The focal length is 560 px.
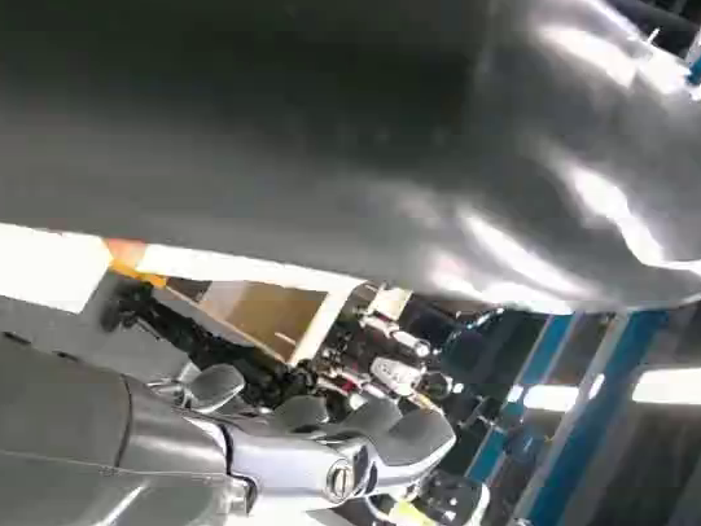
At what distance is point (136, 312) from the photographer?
238.3 cm

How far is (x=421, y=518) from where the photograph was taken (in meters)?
1.998

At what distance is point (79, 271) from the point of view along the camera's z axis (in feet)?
2.102

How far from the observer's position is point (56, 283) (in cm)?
61.3

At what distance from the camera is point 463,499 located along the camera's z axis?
202.5cm

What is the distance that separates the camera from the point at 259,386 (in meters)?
2.118
